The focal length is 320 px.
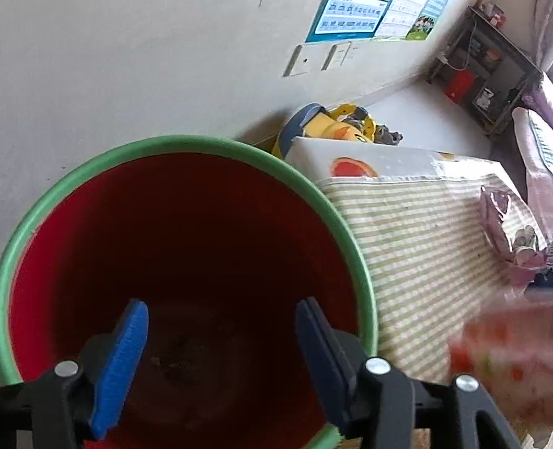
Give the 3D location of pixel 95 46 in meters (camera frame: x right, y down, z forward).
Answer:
(-0.203, -0.213, 0.291)

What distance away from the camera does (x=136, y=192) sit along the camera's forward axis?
239 millimetres

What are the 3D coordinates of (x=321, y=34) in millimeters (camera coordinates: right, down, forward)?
(122, -443, 661)

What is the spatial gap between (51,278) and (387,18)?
43.17 inches

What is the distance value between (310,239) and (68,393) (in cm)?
21.2

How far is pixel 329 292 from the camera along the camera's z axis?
0.788 feet

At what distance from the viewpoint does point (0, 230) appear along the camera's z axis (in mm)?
356

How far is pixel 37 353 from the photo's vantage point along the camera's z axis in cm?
15.1

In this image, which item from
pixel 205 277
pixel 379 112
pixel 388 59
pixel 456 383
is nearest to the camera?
pixel 456 383

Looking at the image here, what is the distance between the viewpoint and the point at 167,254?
0.292 metres

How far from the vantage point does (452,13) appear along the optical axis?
1391mm

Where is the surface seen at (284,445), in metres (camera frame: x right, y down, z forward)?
(0.010, 0.126, 0.153)

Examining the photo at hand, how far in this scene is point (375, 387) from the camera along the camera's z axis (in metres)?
0.071

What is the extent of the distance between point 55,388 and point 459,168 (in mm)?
540

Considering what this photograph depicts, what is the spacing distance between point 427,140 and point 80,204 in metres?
1.671

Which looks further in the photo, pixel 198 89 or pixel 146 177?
pixel 198 89

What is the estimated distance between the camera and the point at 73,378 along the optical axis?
0.061 m

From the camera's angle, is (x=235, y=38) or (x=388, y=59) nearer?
(x=235, y=38)

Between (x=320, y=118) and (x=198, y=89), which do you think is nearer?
(x=198, y=89)

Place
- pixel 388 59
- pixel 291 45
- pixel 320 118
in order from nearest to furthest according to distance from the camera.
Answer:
pixel 291 45, pixel 320 118, pixel 388 59

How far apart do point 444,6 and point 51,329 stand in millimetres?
1844

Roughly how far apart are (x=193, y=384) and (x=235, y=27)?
0.504 meters

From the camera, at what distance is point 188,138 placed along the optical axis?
0.233m
